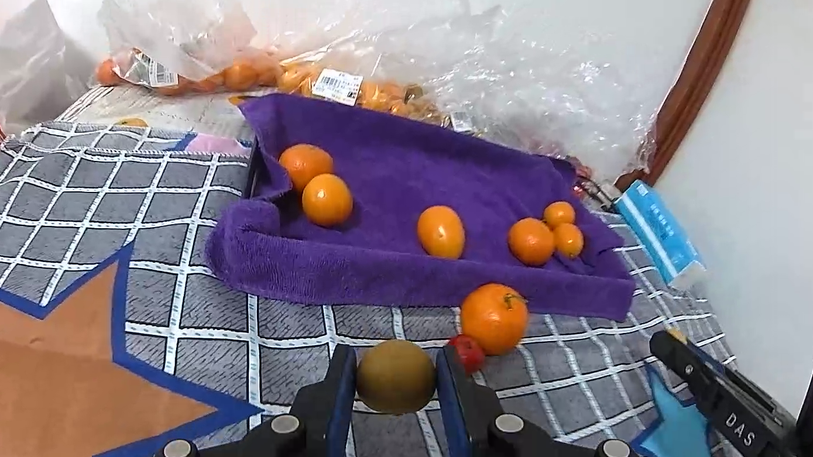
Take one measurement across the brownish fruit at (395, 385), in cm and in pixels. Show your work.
Real size ≈ 2.5 cm
Edge pixels: (395, 415), (397, 339)
Size in pixels = √((397 - 395)² + (415 - 339)²) = 76 px
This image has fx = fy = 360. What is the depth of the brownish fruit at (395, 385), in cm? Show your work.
Depth = focal length · real size / size in pixels = 360 · 2.5 / 76 = 11.8 cm
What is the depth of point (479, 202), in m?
0.336
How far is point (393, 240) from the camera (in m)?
0.254
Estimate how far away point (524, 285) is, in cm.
23.0
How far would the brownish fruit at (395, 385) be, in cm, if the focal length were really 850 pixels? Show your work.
Depth = focal length · real size / size in pixels = 850 · 2.5 / 76 = 28.0 cm
